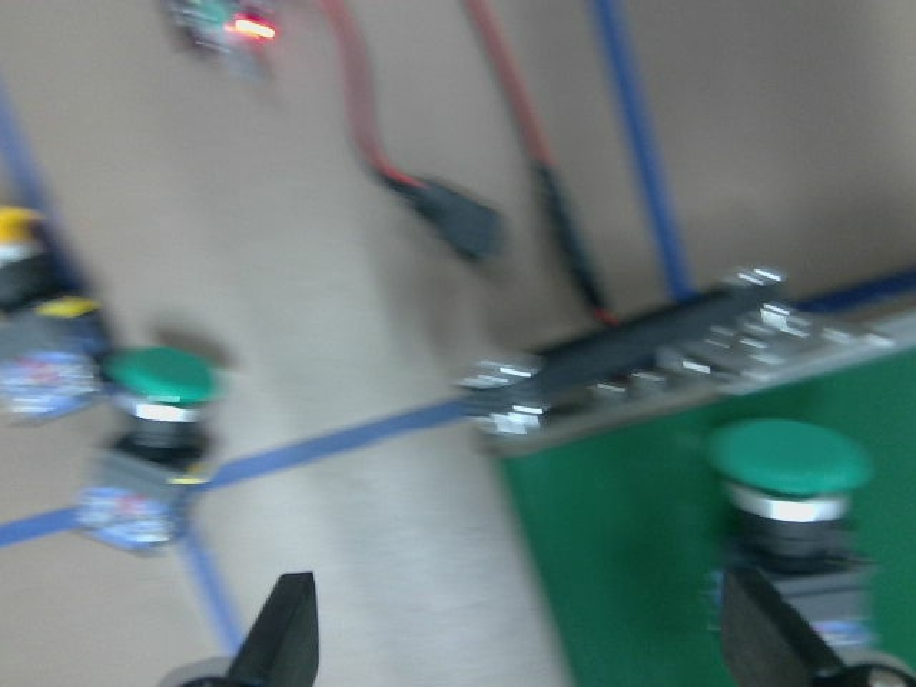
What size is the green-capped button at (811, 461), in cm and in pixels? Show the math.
Physical size ≈ 5.4 cm
Edges: (712, 445), (871, 471)
Size in the image = √((871 − 712)² + (471 − 445)²) = 161 px
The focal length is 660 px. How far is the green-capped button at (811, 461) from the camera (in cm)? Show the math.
Depth = focal length × physical size / size in the image = 660 × 5.4 / 161 = 22.1 cm
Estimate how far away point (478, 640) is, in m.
0.309
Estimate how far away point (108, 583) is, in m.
0.302
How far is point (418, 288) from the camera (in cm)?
27.6
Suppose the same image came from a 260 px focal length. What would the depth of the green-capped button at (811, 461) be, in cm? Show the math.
Depth = focal length × physical size / size in the image = 260 × 5.4 / 161 = 8.7 cm
